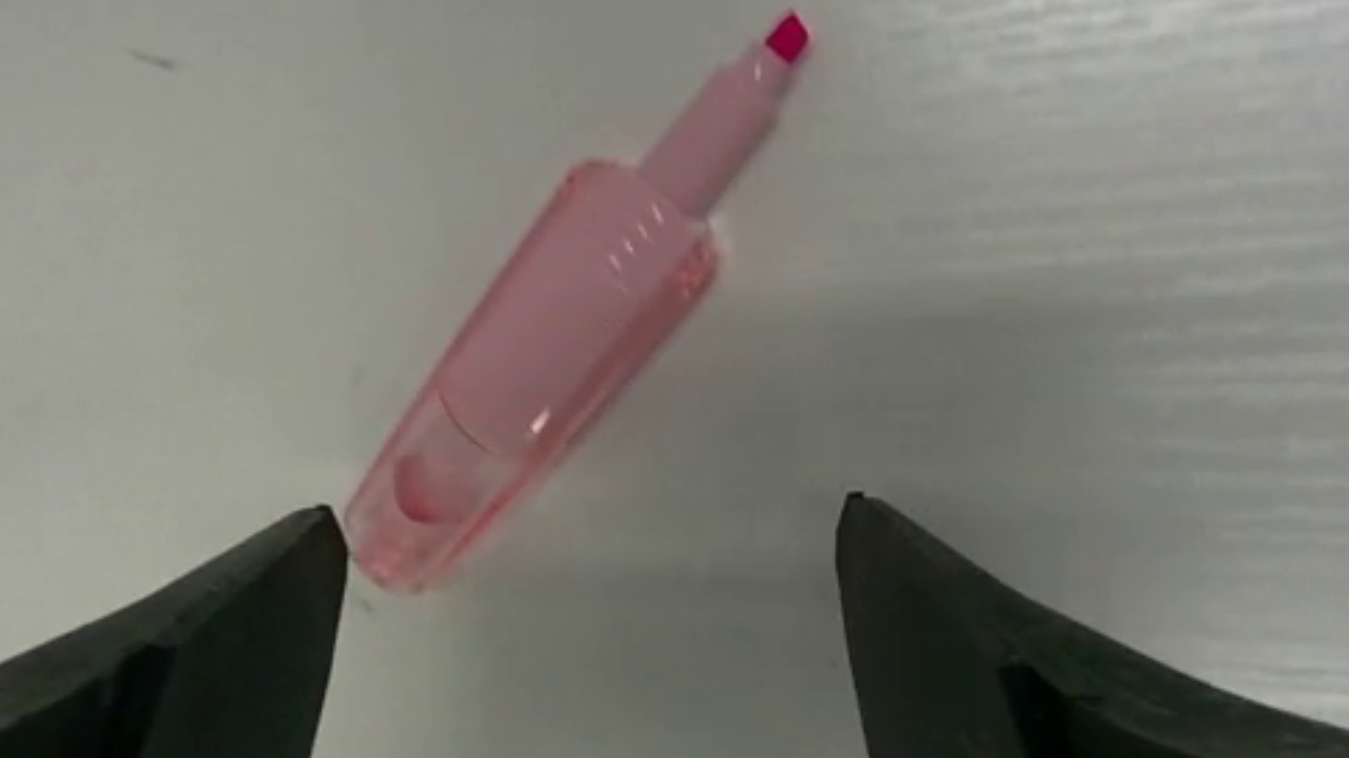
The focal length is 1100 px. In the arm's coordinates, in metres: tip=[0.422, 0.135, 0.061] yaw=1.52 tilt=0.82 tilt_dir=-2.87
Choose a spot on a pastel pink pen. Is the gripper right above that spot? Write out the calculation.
Pastel pink pen: at (570, 337)
Where the gripper would land: (668, 478)
Gap right in the image ~ -0.011 m
Gap up in the image ~ 0.023 m
Image right, in the arm's axes = (cos(yaw), sin(yaw)) = (cos(1.52), sin(1.52)) = (0.051, 0.999)
Image up, in the arm's axes = (-sin(yaw), cos(yaw)) = (-0.999, 0.051)
Move = gap right * image right + gap up * image up = -0.011 * (0.051, 0.999) + 0.023 * (-0.999, 0.051) = (-0.024, -0.010) m
New position = tip + move = (0.422, 0.135) + (-0.024, -0.010) = (0.398, 0.125) m
Length of the move = sqrt((-0.024)**2 + (-0.010)**2) = 0.026 m
Lined up (within 0.02 m)? 0.026 >= 0.02, so no
